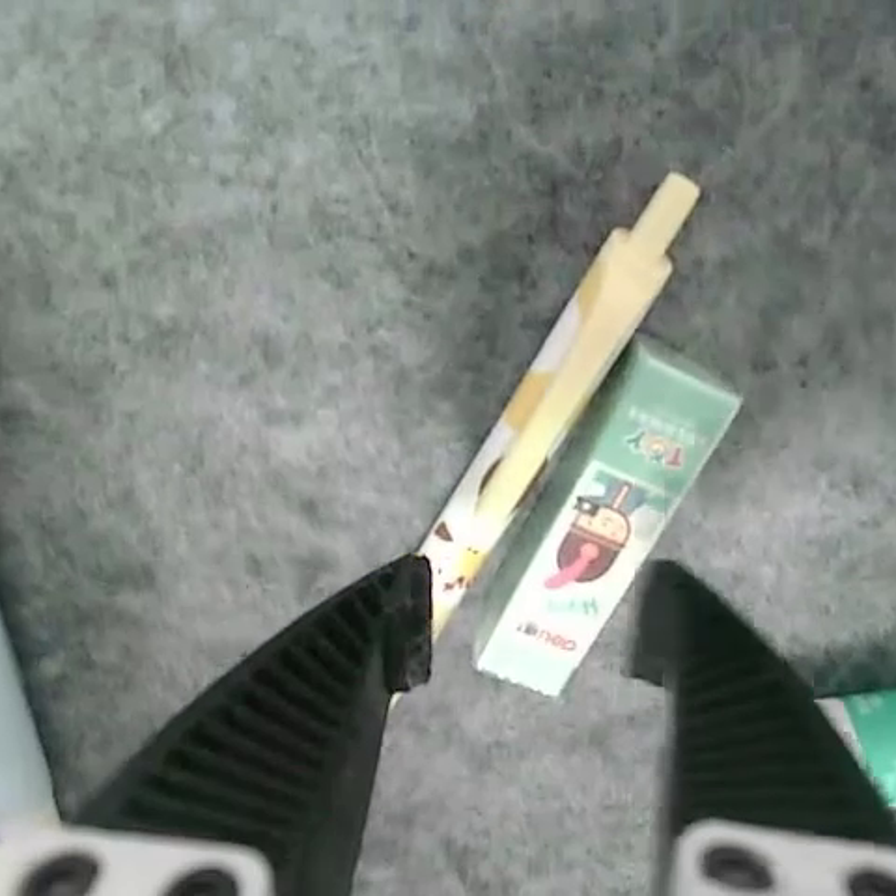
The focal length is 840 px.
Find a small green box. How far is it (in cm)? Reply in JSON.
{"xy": [648, 430], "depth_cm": 12.3}
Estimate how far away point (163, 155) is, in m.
0.128
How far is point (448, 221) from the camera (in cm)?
12.9
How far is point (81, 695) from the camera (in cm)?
16.4
